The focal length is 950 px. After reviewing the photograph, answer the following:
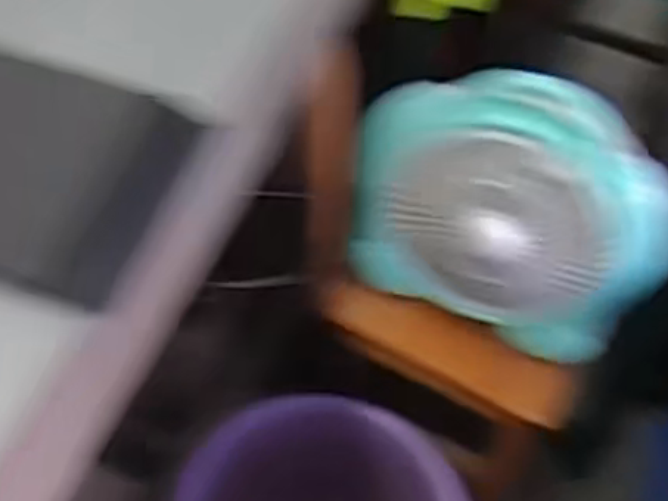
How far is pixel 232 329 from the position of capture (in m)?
1.034

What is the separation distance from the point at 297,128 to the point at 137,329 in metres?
0.235

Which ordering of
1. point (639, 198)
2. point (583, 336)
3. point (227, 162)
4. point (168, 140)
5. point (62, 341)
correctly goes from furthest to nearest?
point (583, 336)
point (639, 198)
point (227, 162)
point (168, 140)
point (62, 341)

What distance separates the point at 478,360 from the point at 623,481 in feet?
1.434

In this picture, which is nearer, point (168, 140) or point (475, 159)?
point (168, 140)

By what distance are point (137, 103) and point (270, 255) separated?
20.23 inches

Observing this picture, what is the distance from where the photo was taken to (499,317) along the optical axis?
830mm

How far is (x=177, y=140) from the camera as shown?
56.4 centimetres

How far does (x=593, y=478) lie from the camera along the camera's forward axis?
1.186m

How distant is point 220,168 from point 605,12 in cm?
89.6

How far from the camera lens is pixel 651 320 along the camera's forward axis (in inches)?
45.55

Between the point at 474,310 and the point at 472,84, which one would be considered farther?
the point at 474,310

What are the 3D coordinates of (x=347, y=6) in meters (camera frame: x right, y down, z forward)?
(0.010, -0.196, 0.770)

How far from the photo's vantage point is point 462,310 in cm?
84.2

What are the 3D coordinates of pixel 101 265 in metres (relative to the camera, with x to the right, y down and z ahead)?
(-0.128, 0.009, 0.517)

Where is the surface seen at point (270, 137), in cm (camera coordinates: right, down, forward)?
(-4.7, -8.3, 70.4)

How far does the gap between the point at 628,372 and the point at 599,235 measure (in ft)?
1.566

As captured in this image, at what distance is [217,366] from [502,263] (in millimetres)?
379

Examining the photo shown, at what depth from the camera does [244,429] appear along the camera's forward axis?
94.5 cm

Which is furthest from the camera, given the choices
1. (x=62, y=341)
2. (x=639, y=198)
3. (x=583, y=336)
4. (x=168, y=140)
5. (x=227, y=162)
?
(x=583, y=336)

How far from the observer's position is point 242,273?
41.81 inches

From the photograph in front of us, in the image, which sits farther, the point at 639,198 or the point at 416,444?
the point at 416,444

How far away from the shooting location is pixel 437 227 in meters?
0.812
